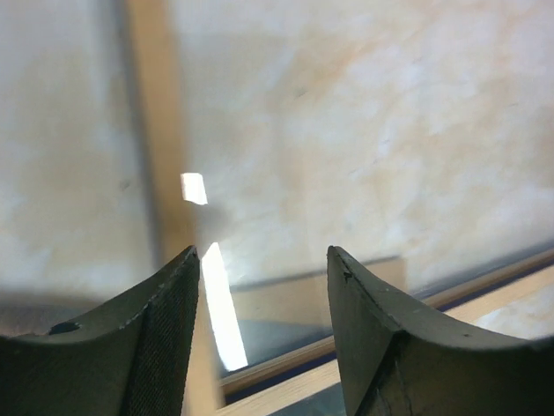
* **the spot at x=310, y=65 camera range (mm):** 200
* **the spot at x=282, y=204 camera range (mm):** 206
* **the spot at x=342, y=149 camera range (mm):** 218
* **the spot at x=236, y=308 camera range (mm):** 198
* **the spot at x=21, y=16 camera range (mm):** 139
